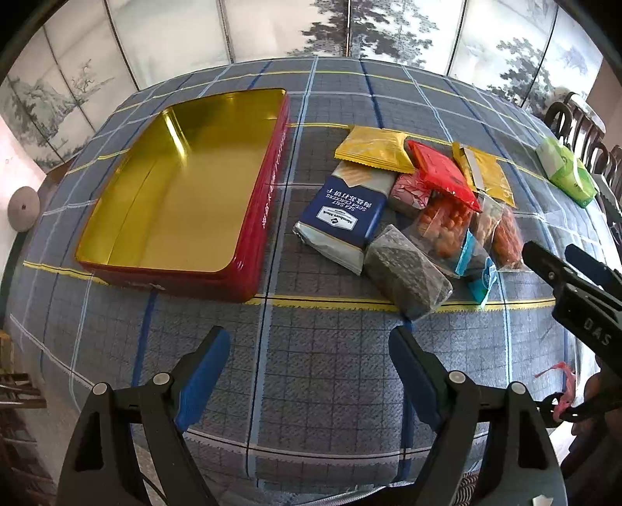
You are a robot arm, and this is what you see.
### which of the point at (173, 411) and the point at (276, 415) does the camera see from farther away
point at (276, 415)

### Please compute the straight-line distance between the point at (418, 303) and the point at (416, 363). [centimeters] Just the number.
6.5

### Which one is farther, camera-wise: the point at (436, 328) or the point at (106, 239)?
point at (106, 239)

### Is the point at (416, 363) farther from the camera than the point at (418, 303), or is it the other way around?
point at (418, 303)

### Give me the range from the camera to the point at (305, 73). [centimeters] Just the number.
35.0

